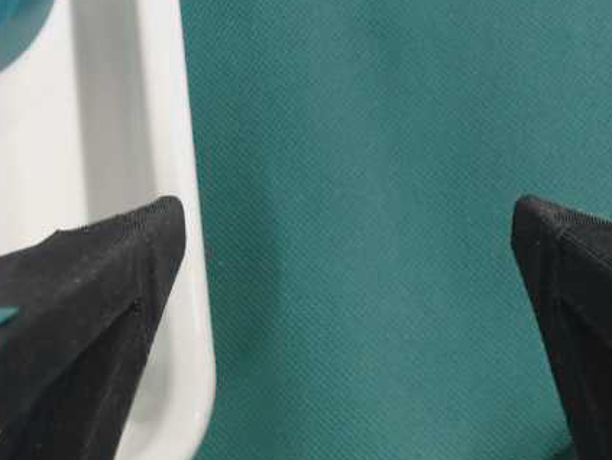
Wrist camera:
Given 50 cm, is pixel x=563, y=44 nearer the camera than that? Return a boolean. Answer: true
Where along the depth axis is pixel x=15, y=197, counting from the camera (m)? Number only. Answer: 0.256
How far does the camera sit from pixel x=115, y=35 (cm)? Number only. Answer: 25.6
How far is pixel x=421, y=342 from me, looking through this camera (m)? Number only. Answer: 0.241
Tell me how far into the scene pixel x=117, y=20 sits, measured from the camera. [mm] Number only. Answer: 256
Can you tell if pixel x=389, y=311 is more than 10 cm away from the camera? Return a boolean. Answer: true
